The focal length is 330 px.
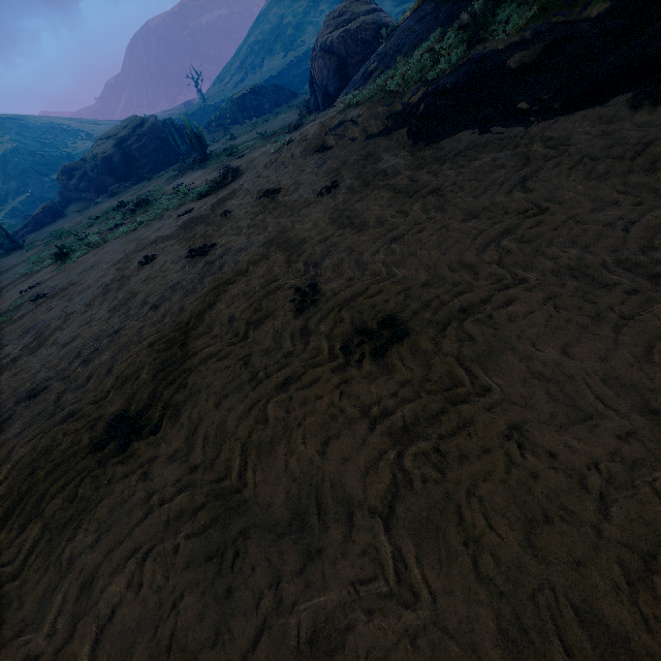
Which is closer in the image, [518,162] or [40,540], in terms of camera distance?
[40,540]

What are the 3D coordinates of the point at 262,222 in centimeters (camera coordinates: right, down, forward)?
(-153, -244, 746)

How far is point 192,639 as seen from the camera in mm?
1923

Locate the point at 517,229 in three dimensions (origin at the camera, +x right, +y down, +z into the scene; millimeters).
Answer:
(2200, -1182, 3879)

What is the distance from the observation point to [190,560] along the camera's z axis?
7.47ft

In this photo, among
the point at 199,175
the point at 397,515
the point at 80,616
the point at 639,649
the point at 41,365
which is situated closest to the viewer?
the point at 639,649

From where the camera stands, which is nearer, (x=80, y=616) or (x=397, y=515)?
(x=397, y=515)

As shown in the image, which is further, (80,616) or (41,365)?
(41,365)

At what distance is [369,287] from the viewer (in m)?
4.07

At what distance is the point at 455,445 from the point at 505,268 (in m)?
2.15

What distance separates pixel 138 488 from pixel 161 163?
1476 inches

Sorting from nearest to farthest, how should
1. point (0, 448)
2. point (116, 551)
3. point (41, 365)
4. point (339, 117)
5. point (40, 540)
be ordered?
point (116, 551) → point (40, 540) → point (0, 448) → point (41, 365) → point (339, 117)

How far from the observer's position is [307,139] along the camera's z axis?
1055 centimetres

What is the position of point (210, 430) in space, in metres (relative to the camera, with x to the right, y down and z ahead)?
(-1.15, 0.95, 3.16)

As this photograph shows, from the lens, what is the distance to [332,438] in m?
2.64

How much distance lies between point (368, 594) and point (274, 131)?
25.6 meters

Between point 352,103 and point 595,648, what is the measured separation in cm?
1231

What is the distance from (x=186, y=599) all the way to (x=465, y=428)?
6.95 ft

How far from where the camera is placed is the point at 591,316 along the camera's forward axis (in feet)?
8.70

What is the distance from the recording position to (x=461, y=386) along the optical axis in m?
2.55

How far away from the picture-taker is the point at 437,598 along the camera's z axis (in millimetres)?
1678

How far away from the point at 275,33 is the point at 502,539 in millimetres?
90343

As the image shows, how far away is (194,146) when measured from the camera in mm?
22641
